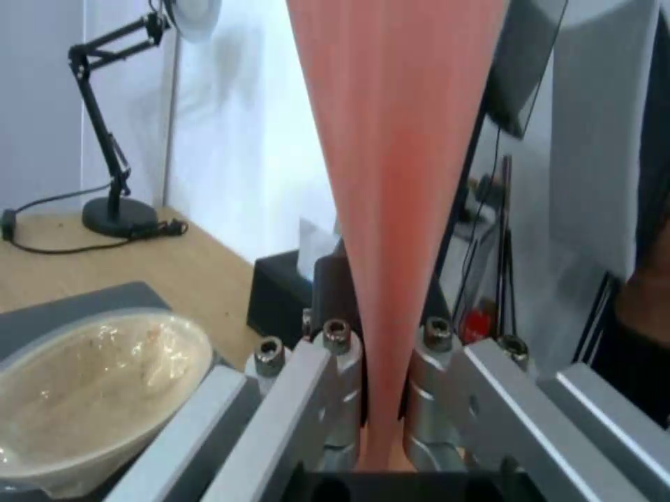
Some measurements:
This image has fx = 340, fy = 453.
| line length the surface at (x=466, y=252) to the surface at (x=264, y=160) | 1096 millimetres. |
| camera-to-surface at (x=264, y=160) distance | 711 millimetres. |
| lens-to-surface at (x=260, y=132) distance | 708 millimetres. |
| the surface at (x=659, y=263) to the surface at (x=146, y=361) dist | 1818 millimetres. |
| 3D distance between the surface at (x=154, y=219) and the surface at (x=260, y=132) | 297 millimetres. |
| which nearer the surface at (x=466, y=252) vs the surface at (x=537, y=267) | The surface at (x=466, y=252). |
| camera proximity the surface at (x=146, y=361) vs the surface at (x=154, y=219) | The surface at (x=146, y=361). |
